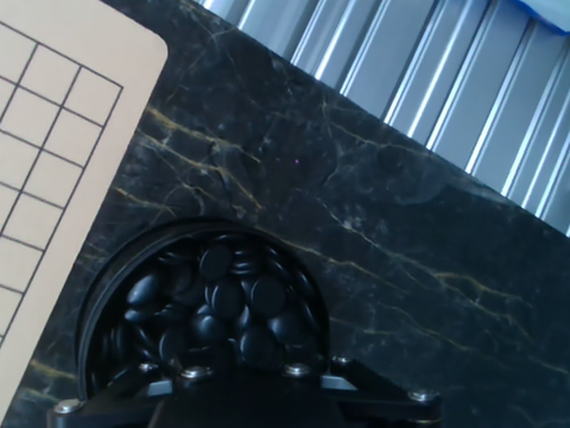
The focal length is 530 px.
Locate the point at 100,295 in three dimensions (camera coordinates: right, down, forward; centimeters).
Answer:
(-8.5, 3.7, 24.4)

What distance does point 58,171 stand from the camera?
26.9cm

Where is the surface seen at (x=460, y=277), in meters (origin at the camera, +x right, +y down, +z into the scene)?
(0.126, 0.046, 0.395)

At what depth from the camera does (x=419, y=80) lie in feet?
1.196

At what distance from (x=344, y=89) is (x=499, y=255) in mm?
177

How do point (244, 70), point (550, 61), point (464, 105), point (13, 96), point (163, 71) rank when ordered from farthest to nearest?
point (550, 61)
point (464, 105)
point (244, 70)
point (163, 71)
point (13, 96)

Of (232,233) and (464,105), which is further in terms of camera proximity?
(464,105)

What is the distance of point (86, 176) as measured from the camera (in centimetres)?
27.6

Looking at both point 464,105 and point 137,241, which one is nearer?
point 137,241

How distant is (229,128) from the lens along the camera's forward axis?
307mm

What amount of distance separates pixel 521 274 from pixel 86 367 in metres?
0.328

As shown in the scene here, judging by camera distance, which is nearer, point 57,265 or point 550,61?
point 57,265

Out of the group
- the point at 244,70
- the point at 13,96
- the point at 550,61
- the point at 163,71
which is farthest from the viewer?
the point at 550,61

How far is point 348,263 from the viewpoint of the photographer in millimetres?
353

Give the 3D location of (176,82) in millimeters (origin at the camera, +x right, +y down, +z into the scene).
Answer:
(-60, -72, 291)

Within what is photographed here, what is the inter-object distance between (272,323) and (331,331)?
0.081 meters

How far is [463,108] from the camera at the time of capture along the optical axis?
383 millimetres

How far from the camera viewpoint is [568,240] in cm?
44.1

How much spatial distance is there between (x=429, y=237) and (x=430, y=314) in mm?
55

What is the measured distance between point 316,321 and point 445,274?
14.3 cm

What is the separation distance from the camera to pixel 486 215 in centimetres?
40.0

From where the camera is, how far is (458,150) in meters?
0.385

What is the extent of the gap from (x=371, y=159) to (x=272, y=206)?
0.076 m
